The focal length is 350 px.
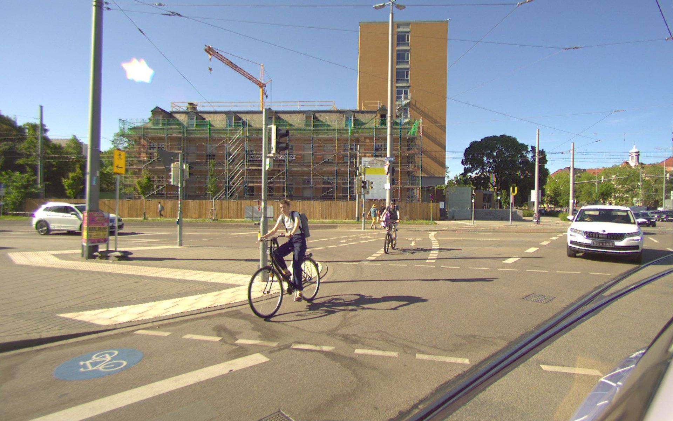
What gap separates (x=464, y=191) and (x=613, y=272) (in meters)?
38.7

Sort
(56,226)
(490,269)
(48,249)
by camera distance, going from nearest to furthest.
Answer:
(490,269)
(48,249)
(56,226)

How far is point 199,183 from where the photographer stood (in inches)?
1757

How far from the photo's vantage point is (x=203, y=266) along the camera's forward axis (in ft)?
28.3

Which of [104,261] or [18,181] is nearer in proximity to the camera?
[104,261]

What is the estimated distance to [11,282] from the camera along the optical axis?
21.0ft

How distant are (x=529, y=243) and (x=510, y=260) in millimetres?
4886

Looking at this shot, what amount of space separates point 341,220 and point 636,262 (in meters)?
25.7

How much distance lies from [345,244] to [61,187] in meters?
46.6

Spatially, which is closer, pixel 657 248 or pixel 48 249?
pixel 48 249

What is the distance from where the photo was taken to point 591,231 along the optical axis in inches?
410

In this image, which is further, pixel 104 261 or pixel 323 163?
pixel 323 163

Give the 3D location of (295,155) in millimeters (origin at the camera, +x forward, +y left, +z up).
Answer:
(44870, 4735, 6346)

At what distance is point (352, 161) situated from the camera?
1746 inches

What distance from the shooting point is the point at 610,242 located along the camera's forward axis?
10.0 meters

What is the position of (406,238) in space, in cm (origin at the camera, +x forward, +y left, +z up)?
(1619, -348, -142)

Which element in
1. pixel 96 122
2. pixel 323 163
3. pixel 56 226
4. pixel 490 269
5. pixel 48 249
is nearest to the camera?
pixel 490 269

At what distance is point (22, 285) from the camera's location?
6.25 m

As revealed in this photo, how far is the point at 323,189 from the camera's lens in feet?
167

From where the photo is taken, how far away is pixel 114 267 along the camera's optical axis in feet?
26.9

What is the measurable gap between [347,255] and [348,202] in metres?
27.5

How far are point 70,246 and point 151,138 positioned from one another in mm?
37528

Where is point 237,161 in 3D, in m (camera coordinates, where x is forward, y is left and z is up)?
(45.39, 12.28, 5.58)
